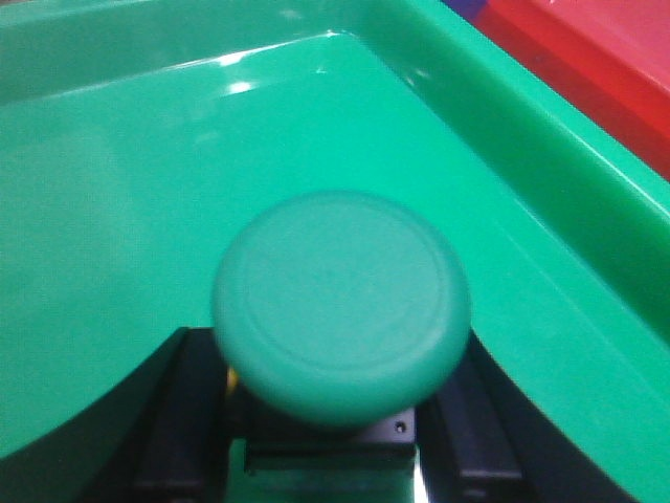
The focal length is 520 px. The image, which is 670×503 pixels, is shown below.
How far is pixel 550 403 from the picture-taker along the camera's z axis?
0.495ft

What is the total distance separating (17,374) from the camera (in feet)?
0.47

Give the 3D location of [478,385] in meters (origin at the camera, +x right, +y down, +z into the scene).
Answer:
(0.028, 0.027, 0.092)

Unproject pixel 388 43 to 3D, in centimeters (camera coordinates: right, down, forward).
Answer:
(3.0, -8.5, 23.6)

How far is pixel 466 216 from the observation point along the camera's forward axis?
189mm

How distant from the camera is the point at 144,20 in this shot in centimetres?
21.9

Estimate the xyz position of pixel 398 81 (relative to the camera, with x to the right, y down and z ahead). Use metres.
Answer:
(0.035, -0.068, 0.236)

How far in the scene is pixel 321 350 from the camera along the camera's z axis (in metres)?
0.07

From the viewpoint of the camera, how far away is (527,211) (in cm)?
19.1

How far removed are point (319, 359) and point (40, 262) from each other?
0.437ft

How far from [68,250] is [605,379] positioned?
173 millimetres

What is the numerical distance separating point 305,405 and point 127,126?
6.79 inches

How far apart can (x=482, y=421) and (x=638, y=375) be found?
10.1 centimetres

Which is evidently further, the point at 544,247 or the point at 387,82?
the point at 387,82

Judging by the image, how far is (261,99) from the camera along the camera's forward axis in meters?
0.23

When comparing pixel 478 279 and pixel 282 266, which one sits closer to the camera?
pixel 282 266

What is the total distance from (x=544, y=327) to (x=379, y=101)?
11.7cm

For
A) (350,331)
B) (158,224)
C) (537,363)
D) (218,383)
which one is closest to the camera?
(350,331)

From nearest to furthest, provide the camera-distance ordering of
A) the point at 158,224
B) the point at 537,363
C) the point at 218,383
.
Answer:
the point at 218,383 → the point at 537,363 → the point at 158,224

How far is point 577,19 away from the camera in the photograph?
0.23 metres

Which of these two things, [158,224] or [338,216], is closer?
[338,216]

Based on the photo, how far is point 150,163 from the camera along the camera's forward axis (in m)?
0.20

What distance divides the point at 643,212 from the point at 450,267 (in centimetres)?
11.2
